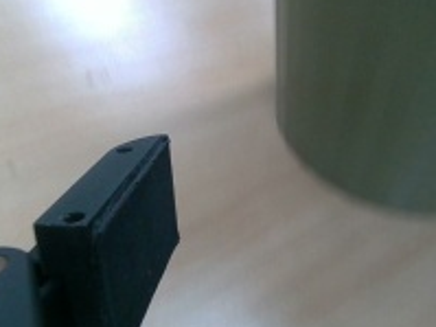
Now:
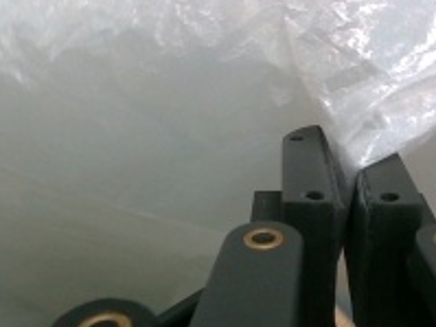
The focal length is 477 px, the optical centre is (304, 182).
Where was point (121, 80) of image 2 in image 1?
out of view
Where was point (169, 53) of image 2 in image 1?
out of view
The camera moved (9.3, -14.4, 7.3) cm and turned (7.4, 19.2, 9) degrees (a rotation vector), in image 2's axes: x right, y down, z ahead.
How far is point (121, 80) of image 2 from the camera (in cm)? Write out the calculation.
Same point in image 1: out of view, so can't triangulate
Depth by eye ~ 13.5 cm
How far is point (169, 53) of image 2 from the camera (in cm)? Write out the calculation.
Same point in image 1: out of view, so can't triangulate
Depth by eye ~ 13.3 cm
